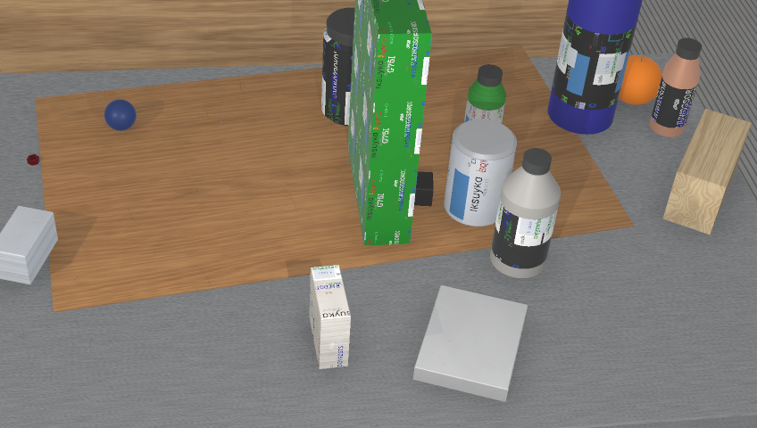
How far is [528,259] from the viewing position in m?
1.290

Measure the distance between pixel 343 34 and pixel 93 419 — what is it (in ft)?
1.819

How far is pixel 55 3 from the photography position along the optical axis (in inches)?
70.04

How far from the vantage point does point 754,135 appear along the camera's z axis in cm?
262.1

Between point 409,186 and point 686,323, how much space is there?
340 mm

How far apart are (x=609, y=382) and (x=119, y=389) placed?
0.503m

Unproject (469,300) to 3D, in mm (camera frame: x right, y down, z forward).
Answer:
(98, 93, 1254)

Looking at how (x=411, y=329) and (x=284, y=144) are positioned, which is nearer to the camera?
(x=411, y=329)

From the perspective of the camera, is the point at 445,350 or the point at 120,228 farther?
the point at 120,228

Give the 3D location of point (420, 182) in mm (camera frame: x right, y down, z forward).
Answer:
(50, -38, 1382)

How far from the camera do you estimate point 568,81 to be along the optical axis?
4.841ft

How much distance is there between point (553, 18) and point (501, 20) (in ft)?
0.294

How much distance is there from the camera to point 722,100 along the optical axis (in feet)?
8.904

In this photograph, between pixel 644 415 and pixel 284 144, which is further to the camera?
pixel 284 144

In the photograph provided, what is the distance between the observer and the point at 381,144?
123.4cm

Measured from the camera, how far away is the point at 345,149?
1.463 meters

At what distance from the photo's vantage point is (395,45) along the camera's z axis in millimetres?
1151
